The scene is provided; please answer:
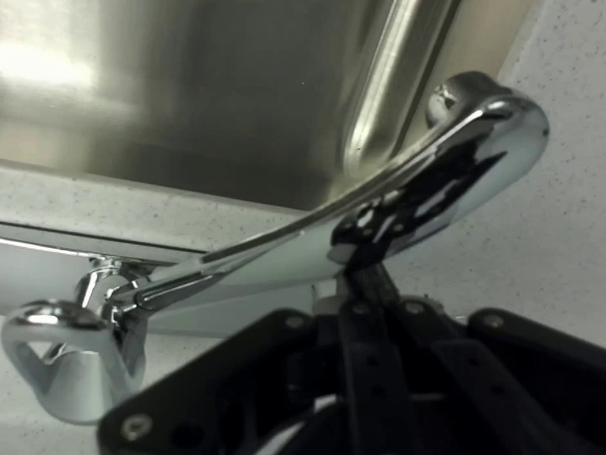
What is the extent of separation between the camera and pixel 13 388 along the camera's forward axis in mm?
319

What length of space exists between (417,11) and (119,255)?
0.29 metres

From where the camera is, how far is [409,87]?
390mm

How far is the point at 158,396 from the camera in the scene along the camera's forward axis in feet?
0.30

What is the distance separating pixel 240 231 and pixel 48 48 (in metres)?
0.23

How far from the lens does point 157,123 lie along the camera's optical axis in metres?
0.39

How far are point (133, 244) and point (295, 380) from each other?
0.19m

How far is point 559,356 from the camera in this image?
0.360 feet

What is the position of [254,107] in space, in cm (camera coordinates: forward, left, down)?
(41.0, 4.3, -10.4)

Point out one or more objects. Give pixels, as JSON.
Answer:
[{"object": "spout", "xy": [273, 258]}]

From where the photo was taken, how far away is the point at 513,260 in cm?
34.0

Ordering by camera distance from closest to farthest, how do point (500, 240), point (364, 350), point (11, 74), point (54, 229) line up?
1. point (364, 350)
2. point (54, 229)
3. point (500, 240)
4. point (11, 74)

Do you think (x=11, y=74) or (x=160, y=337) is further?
(x=11, y=74)

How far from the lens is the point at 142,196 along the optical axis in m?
0.27

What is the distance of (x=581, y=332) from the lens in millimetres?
393

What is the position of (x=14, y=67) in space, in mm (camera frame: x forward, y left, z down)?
(355, 225, -125)

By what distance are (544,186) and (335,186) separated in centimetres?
16.1

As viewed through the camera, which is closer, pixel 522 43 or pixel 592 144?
pixel 522 43
